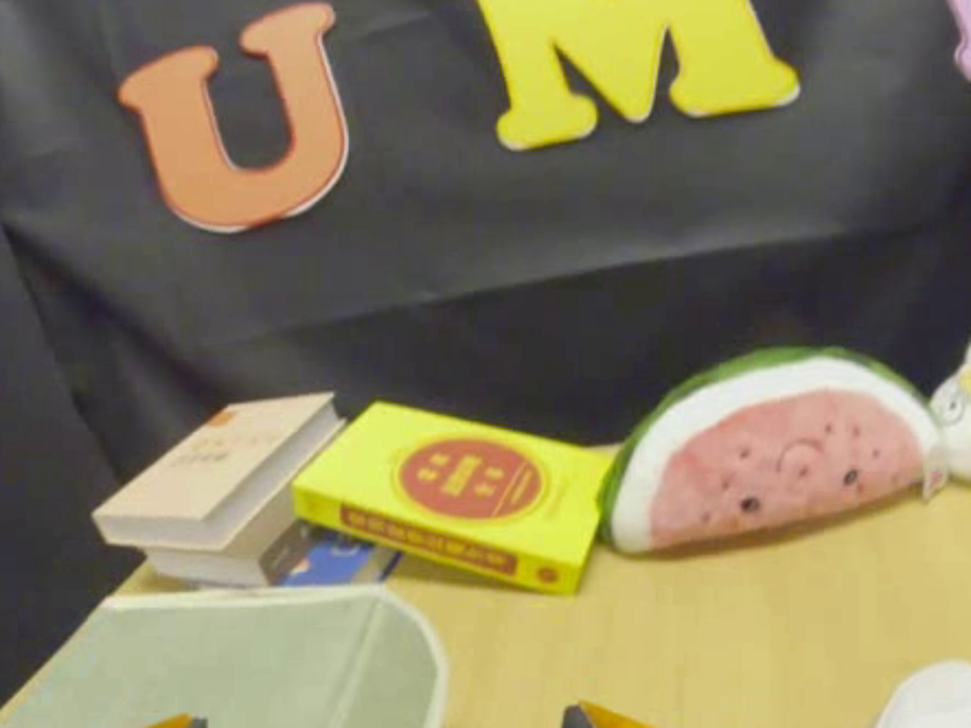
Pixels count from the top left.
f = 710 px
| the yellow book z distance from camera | 59.7 cm |
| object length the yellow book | 25.6 cm |
